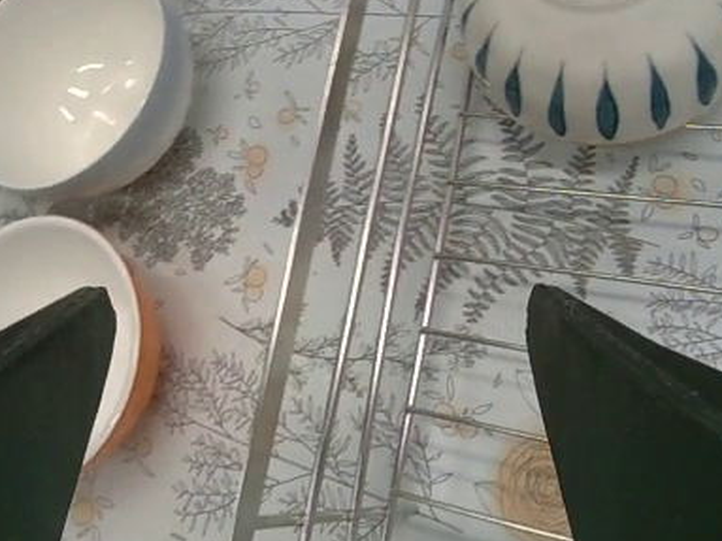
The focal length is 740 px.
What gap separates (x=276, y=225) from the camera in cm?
34.3

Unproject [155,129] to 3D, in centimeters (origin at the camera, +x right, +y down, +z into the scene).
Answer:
(-9.0, -6.2, 31.6)

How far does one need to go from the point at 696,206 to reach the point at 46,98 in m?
0.311

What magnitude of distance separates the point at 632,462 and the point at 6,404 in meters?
0.085

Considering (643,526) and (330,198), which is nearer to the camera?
(643,526)

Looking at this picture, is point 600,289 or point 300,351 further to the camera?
point 300,351

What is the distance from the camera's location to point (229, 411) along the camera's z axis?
330mm

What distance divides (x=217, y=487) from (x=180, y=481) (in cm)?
1.9

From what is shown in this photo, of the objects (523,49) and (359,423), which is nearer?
(523,49)

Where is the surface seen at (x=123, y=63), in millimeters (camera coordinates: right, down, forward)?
(-121, -106, 364)

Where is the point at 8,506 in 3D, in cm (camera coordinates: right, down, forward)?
(-4.8, 3.2, 10.2)

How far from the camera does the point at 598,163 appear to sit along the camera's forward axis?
11.85 inches

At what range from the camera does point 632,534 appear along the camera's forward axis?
0.341 ft

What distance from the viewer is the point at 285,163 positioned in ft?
1.142

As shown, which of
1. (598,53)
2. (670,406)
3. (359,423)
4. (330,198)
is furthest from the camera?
(330,198)

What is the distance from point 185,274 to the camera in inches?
13.87

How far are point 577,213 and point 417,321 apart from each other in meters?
0.078

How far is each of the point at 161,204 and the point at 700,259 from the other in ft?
0.799

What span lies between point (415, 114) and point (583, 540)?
23.8 cm

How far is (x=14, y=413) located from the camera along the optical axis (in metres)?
0.102

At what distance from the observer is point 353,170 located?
33.6cm

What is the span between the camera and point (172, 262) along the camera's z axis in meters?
0.356

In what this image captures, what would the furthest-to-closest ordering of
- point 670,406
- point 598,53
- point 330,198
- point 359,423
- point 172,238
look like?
point 172,238 → point 330,198 → point 359,423 → point 598,53 → point 670,406
